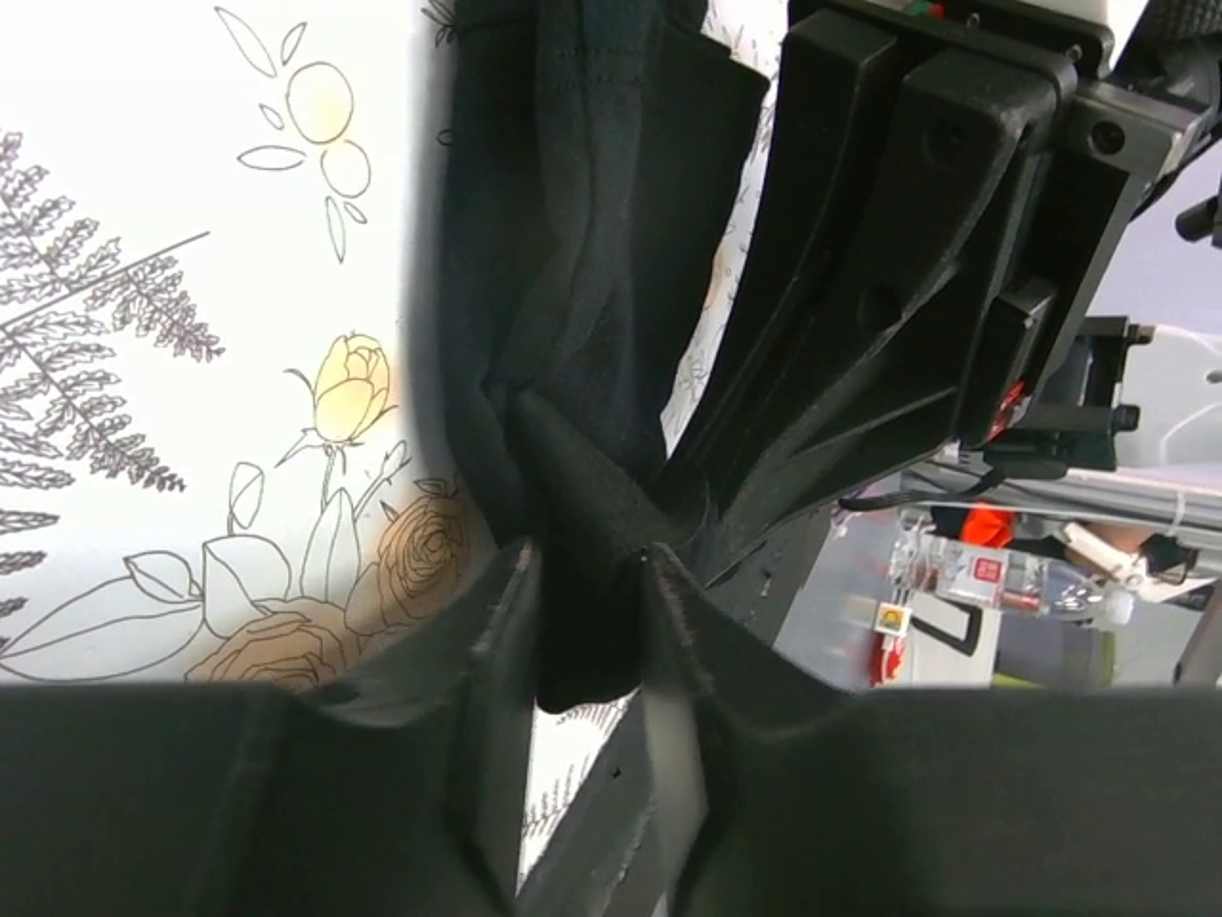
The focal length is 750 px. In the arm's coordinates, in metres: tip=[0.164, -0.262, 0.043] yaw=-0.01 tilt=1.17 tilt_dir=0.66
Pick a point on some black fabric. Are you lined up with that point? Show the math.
Black fabric: at (604, 123)
Going straight down, the gripper lands at: (476, 531)
Offset right in the picture: about 0.024 m
Offset up in the picture: about 0.084 m
Picture right, in the arm's axes = (cos(yaw), sin(yaw)) = (cos(-0.01), sin(-0.01)) = (1.000, -0.010)
Picture up, in the arm's axes = (-sin(yaw), cos(yaw)) = (0.010, 1.000)
Move = offset right * picture right + offset up * picture up = 0.024 * (1.000, -0.010) + 0.084 * (0.010, 1.000) = (0.025, 0.084) m
Goal = tip + move = (0.164, -0.262) + (0.025, 0.084) = (0.189, -0.178) m
Length of the move = sqrt(0.025^2 + 0.084^2) = 0.088 m
Lined up (within 0.02 m)? 0.088 >= 0.02, so no
